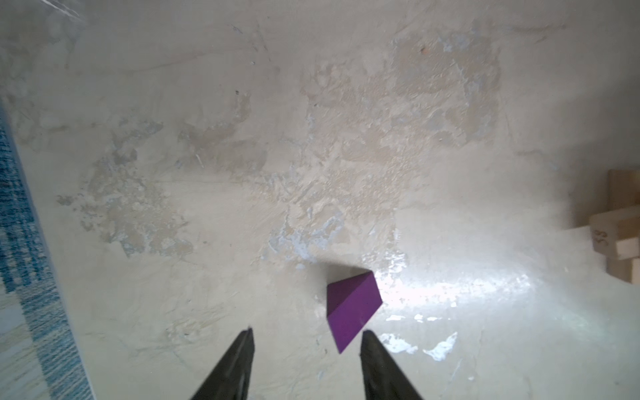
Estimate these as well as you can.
Question: State the distance between the gripper fingertips and the wedge seen at 352,308.
Answer: 85 millimeters, roughly.

